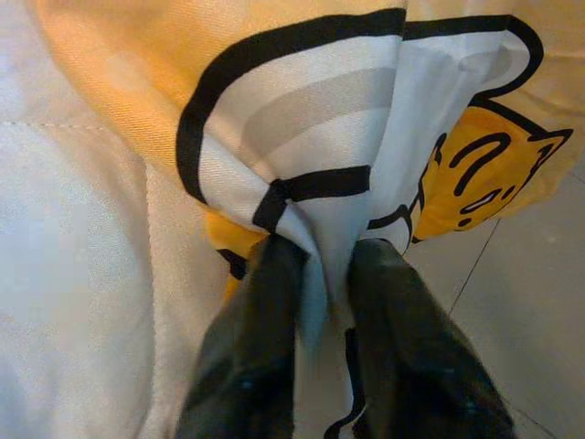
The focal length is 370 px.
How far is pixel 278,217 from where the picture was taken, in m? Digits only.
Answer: 0.081
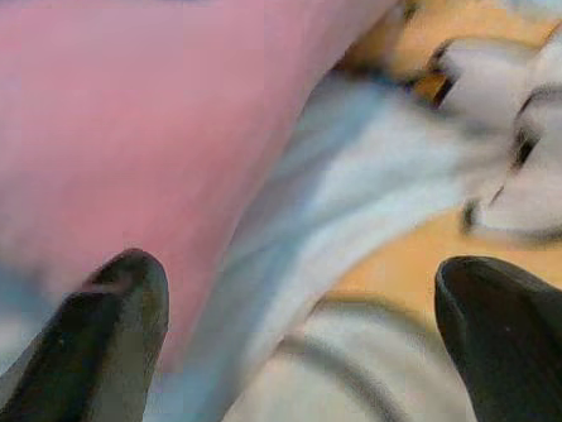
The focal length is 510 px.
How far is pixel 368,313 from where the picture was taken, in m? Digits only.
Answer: 0.212
